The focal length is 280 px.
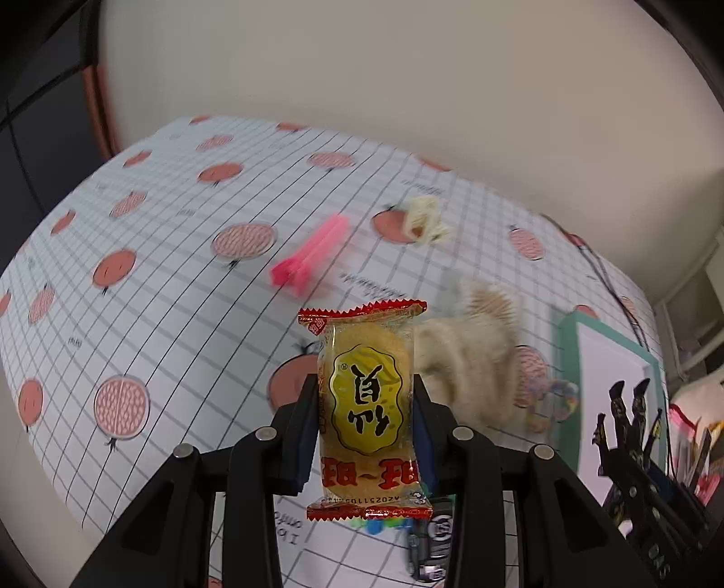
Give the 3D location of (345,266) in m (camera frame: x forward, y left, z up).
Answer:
(0.278, 0.016, 0.045)

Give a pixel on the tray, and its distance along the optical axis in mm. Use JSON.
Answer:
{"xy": [565, 357], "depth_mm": 242}

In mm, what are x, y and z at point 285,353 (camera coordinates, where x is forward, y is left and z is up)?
(219, 61, -35)

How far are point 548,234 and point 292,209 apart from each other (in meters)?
0.408

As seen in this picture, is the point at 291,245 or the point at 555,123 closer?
the point at 291,245

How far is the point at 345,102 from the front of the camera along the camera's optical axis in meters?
0.440

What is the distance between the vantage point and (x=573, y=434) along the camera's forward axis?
0.179 metres

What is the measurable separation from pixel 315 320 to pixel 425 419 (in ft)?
0.197

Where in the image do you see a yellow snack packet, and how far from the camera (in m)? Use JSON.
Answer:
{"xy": [368, 398], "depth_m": 0.099}

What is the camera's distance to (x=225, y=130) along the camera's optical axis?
1.500 feet

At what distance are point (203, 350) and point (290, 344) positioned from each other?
3.06 inches

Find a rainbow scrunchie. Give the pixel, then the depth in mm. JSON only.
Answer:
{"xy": [551, 402], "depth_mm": 220}

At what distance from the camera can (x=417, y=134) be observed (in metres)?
0.442

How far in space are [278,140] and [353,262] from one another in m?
0.341

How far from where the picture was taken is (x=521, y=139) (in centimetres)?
36.5

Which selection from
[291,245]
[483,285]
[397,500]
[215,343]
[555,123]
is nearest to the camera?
[397,500]

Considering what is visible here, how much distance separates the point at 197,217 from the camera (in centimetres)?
29.6

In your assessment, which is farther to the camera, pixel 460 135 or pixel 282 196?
pixel 460 135

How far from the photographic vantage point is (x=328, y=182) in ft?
1.181

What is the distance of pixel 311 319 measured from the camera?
0.117 m
